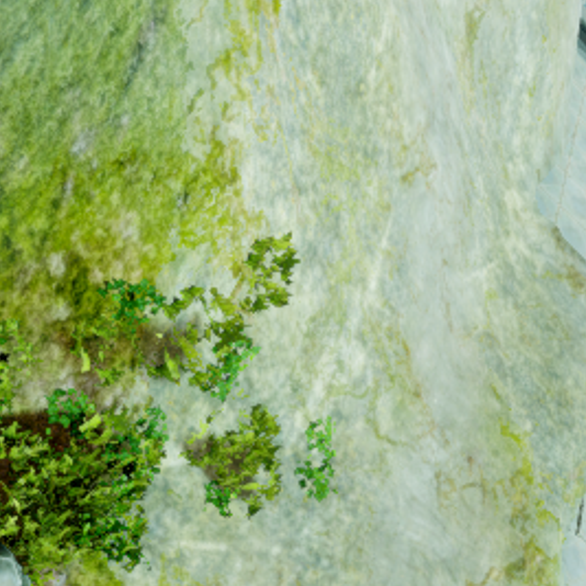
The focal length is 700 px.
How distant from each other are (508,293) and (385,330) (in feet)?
14.4

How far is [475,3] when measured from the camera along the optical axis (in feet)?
49.2

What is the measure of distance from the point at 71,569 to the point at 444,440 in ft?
21.0

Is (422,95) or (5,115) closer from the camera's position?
(5,115)

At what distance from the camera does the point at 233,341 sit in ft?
28.6

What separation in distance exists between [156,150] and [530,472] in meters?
8.58

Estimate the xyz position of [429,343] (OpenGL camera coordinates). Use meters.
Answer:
(2.38, -0.91, -11.88)

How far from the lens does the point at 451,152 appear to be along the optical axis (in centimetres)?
1295

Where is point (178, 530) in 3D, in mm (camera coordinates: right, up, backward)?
(-1331, -2861, -8297)

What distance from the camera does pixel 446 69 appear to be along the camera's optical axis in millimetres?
13349

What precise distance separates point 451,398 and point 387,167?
3.99m

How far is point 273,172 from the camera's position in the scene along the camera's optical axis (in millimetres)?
8798

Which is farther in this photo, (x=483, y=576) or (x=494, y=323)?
(x=494, y=323)

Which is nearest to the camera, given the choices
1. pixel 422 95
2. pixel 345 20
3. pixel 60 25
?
pixel 60 25

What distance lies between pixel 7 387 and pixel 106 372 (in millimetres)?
1055

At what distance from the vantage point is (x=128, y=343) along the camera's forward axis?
826 cm

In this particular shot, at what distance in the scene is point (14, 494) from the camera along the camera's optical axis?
22.6 ft

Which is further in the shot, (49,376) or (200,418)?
(200,418)

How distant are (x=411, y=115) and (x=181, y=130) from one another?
5120mm

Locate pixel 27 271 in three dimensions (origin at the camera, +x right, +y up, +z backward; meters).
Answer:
(-2.63, 0.16, -7.61)

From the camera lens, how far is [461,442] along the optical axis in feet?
37.9

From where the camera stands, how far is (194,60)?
295 inches

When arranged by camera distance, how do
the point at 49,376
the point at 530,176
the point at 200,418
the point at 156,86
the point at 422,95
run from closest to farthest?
1. the point at 156,86
2. the point at 49,376
3. the point at 200,418
4. the point at 422,95
5. the point at 530,176
